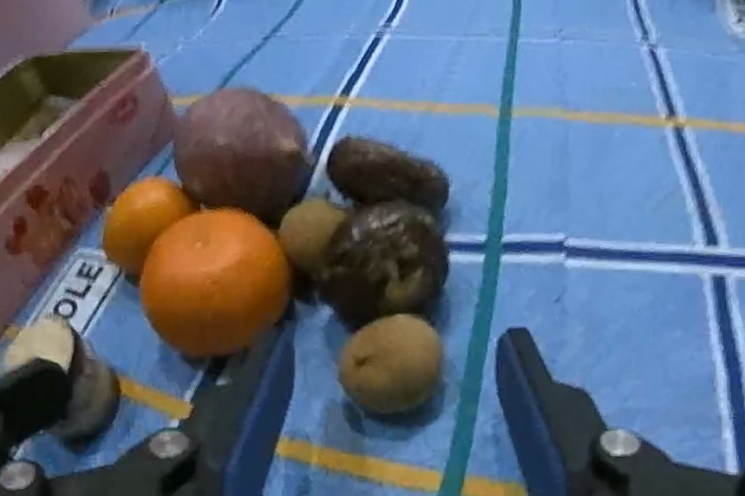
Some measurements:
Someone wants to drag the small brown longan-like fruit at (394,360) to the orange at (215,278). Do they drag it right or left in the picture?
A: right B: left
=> B
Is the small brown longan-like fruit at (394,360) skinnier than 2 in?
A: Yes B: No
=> A
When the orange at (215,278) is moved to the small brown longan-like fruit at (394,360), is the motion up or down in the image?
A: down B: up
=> A
